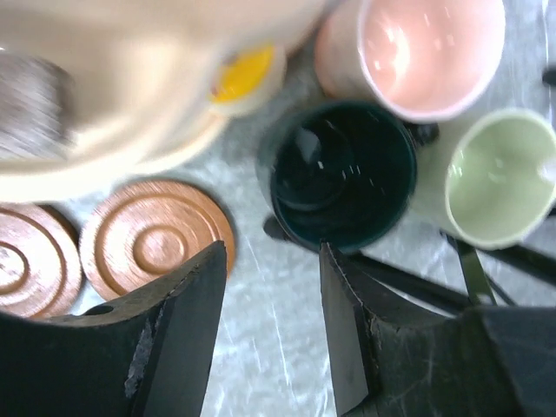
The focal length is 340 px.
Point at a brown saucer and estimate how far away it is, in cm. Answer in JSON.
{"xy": [151, 225], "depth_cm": 25.3}
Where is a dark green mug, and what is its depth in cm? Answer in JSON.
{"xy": [336, 162], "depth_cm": 26.9}
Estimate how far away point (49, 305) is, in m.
0.249
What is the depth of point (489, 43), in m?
0.194
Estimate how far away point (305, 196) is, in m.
0.272
